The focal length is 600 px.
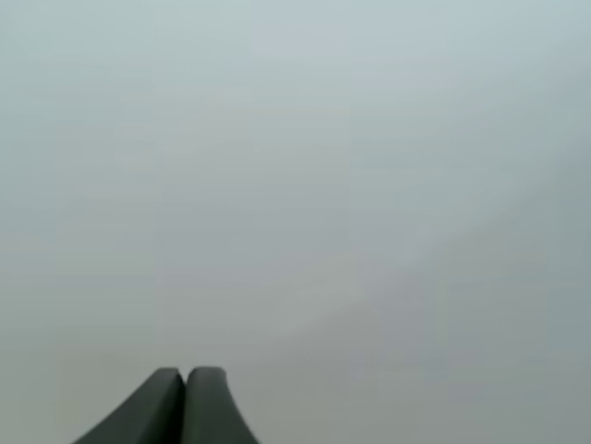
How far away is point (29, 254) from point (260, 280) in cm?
21.4

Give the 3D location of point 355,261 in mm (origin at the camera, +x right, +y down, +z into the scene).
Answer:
(51, 35, 524)

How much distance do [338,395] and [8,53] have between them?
1.394ft

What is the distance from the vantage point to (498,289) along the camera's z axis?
521 mm

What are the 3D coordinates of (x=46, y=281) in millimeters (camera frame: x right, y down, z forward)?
(-230, 55, 534)

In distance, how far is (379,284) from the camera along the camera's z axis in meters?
0.524

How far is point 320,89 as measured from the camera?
1.678 ft

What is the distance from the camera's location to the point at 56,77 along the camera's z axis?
518mm

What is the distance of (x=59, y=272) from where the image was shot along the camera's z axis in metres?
0.534

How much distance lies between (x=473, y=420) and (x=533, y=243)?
16.2 cm

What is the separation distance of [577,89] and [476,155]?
9.7 cm

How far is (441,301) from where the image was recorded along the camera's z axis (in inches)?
20.60

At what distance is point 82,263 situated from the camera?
53.2 centimetres

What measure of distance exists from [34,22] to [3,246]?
0.204m

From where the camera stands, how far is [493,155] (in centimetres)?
51.5

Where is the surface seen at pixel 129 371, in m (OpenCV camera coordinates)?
(-0.152, 0.137, 0.535)

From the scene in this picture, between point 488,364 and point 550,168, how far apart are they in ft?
0.578

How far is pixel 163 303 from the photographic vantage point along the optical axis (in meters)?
0.532
